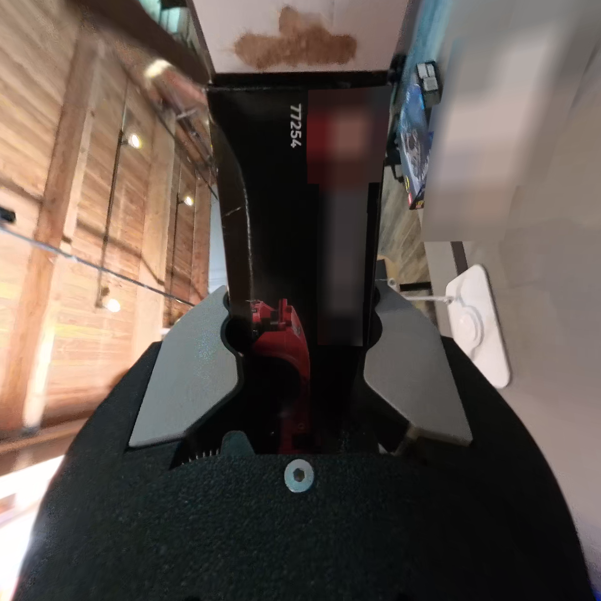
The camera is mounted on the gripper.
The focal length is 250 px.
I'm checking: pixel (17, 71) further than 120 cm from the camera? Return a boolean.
true

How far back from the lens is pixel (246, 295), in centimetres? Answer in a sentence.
Pixel (246, 295) appears at a camera distance of 9.1 cm.

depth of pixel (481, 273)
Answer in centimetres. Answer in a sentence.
The distance between the lens and pixel (481, 273) is 46.7 cm.

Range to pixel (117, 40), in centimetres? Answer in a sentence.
The estimated depth of pixel (117, 40) from the camera is 353.3 cm.

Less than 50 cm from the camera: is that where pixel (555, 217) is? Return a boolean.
true

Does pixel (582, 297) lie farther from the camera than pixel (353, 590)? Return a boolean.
true

